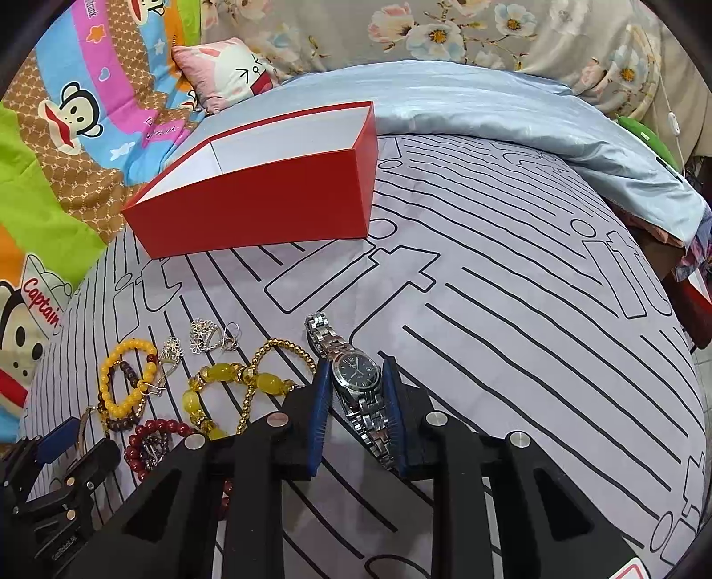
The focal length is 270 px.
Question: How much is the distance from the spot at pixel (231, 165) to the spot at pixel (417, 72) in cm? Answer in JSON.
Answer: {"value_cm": 77.6}

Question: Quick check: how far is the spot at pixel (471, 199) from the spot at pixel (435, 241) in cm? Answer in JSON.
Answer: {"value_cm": 6.8}

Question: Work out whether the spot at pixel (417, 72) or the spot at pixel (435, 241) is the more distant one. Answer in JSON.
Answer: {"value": "spot at pixel (417, 72)"}

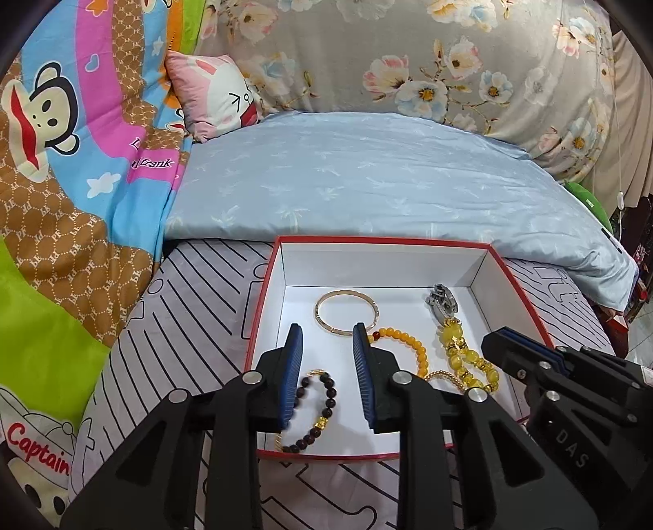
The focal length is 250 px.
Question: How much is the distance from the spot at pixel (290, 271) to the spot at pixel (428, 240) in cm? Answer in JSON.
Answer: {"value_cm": 14.4}

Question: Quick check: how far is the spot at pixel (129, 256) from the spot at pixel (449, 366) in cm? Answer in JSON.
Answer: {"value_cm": 39.8}

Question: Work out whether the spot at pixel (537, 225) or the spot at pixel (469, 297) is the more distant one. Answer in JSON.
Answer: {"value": "spot at pixel (537, 225)"}

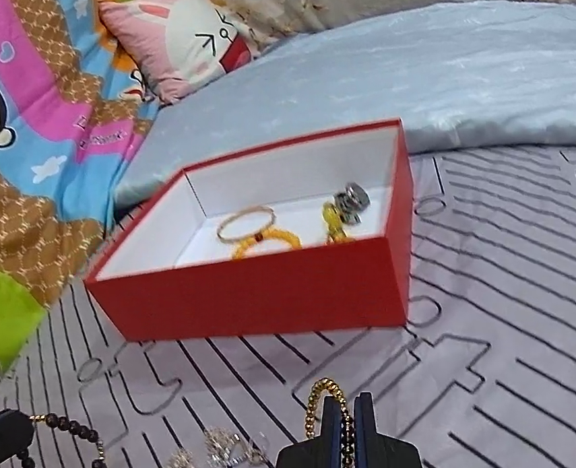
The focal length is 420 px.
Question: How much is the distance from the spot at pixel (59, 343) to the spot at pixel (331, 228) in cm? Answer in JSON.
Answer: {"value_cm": 28.7}

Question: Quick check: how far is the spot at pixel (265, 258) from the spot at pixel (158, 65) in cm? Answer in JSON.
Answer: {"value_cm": 90.2}

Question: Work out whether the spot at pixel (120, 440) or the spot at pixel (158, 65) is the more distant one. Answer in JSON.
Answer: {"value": "spot at pixel (158, 65)"}

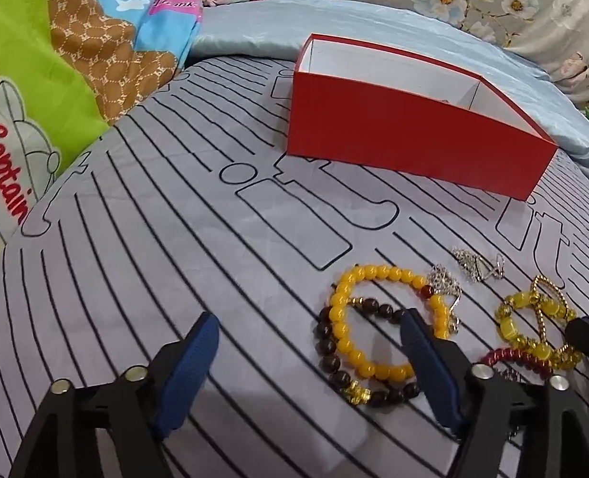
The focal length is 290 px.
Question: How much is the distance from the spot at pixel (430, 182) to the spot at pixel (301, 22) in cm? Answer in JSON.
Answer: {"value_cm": 46.3}

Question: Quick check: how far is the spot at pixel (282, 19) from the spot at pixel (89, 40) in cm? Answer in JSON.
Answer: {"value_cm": 38.2}

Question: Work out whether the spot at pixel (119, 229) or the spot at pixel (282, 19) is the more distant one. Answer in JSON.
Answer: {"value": "spot at pixel (282, 19)"}

